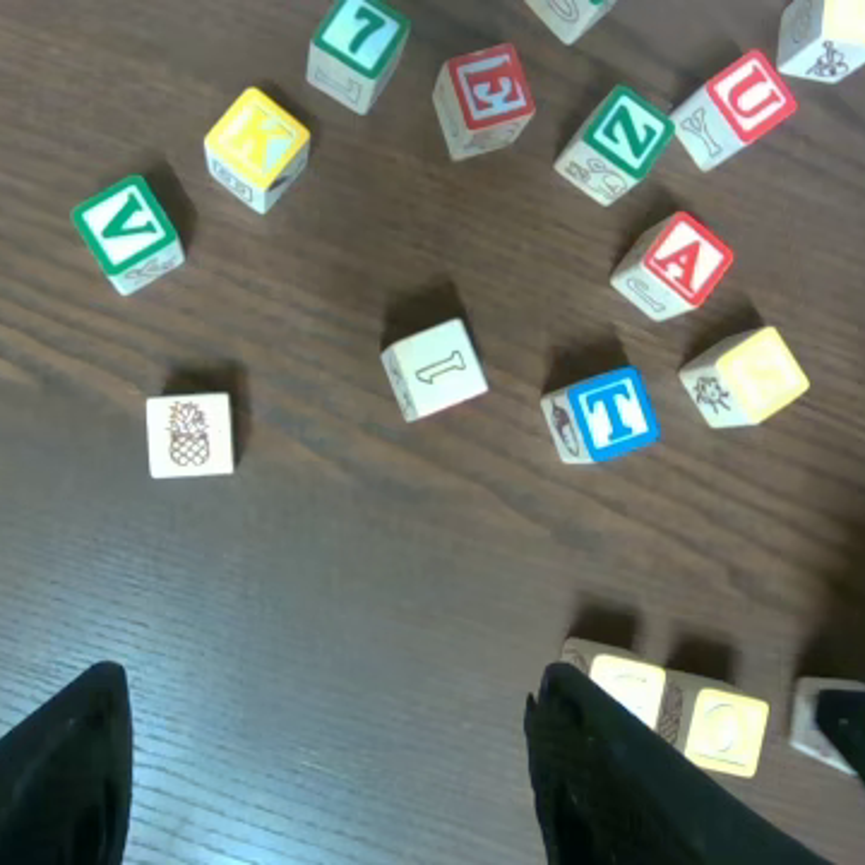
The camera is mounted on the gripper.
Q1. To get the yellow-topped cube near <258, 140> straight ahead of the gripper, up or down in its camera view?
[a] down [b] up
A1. b

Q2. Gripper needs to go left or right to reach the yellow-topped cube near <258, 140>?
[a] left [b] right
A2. a

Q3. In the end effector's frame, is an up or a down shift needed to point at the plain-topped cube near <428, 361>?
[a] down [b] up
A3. a

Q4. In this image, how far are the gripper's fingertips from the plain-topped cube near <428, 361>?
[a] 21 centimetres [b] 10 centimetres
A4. a

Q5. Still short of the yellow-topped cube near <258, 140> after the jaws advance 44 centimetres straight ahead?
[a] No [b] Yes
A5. a

